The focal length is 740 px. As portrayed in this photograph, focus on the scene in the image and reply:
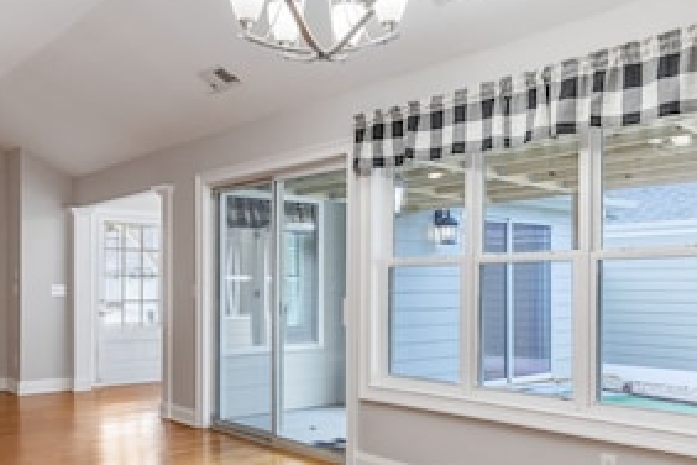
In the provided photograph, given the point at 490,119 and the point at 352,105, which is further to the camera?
the point at 352,105

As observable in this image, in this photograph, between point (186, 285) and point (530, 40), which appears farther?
point (186, 285)

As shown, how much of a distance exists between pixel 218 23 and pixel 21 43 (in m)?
1.93

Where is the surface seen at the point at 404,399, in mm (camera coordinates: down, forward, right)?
(1012, 4414, 330)

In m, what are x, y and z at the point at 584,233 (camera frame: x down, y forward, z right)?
(0.02, 3.65, 1.14)

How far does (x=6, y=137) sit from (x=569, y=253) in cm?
647

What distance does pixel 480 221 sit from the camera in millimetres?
4197

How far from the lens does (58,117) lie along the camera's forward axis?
6923 mm

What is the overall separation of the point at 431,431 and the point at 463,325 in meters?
0.65

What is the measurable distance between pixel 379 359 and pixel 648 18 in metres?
2.42

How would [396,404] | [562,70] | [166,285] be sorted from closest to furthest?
[562,70], [396,404], [166,285]

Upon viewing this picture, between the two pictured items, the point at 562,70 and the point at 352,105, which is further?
the point at 352,105

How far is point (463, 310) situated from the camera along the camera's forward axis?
166 inches

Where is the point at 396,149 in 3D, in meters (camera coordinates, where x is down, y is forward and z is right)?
(-0.47, 4.41, 0.28)

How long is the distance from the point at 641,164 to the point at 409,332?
174cm

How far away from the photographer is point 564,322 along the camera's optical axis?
375 cm

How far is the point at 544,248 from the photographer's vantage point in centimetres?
388

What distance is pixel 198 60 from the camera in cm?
500

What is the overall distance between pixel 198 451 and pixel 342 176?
7.38ft

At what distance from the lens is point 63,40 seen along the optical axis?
17.8 ft

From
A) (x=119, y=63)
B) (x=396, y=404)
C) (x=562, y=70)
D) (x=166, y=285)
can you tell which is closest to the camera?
(x=562, y=70)

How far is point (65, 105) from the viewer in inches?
260

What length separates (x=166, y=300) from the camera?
6.62 metres
